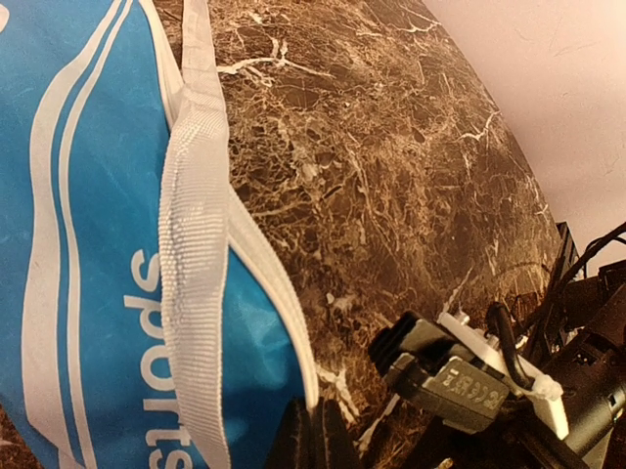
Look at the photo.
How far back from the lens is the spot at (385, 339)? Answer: About 4 inches.
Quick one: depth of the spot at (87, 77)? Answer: About 5 inches from the camera.
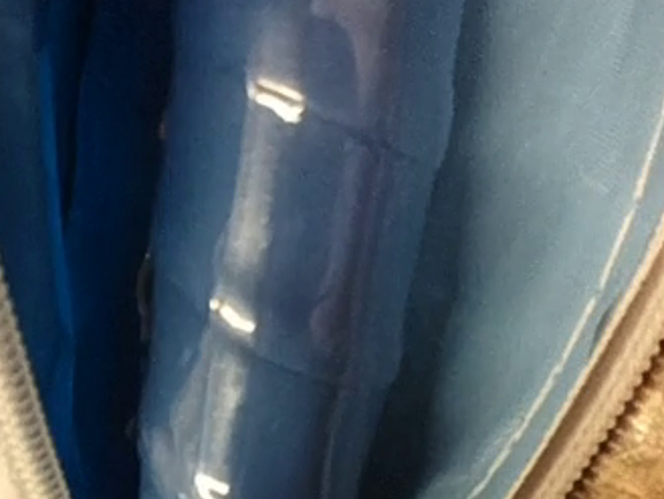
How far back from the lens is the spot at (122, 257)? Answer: About 3 inches.
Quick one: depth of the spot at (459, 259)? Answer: About 3 inches from the camera.
